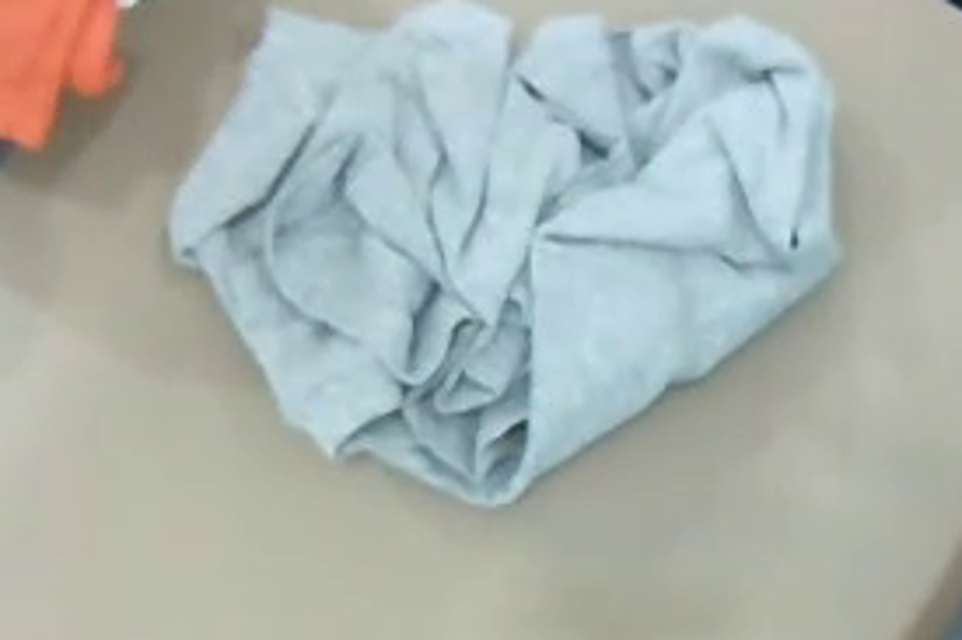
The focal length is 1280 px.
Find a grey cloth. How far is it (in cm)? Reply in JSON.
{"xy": [474, 239], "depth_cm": 46.8}
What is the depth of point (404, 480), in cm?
49.5
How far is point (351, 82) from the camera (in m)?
0.502
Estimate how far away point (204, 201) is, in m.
0.500
